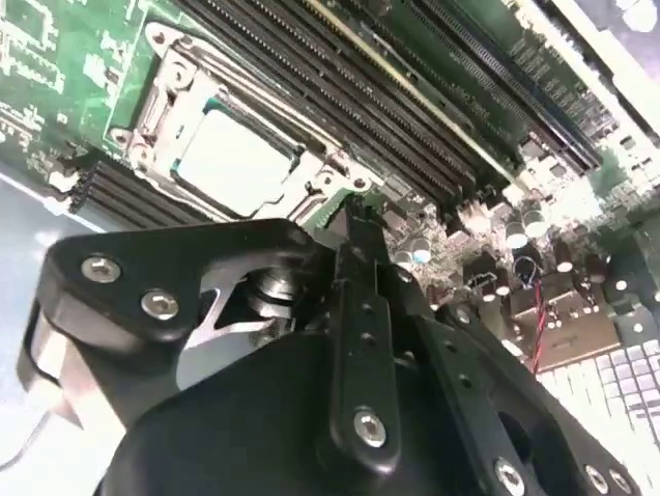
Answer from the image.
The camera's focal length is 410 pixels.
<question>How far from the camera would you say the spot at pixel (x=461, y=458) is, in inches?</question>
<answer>2.6 in from the camera.</answer>
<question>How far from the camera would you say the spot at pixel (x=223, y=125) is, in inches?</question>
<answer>I'd estimate 5.5 in.</answer>
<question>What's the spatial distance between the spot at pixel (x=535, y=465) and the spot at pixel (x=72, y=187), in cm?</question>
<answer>Looks like 19.4 cm.</answer>
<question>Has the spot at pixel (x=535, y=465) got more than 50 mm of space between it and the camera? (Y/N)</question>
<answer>Y</answer>
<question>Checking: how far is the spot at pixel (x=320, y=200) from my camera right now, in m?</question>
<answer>0.157 m, roughly.</answer>
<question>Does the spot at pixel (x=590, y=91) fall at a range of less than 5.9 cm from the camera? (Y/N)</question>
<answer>N</answer>
